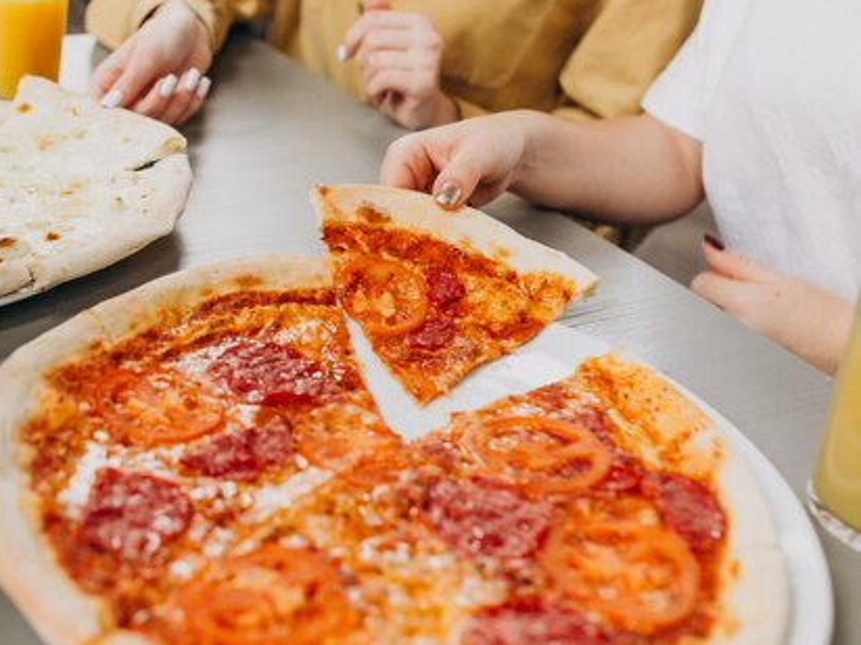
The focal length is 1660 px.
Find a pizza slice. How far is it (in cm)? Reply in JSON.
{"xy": [439, 282], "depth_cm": 80.3}
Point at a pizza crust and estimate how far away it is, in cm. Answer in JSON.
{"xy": [446, 226], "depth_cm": 82.2}
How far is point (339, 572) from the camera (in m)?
0.63
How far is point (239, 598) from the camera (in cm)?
60.6
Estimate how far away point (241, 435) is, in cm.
68.9
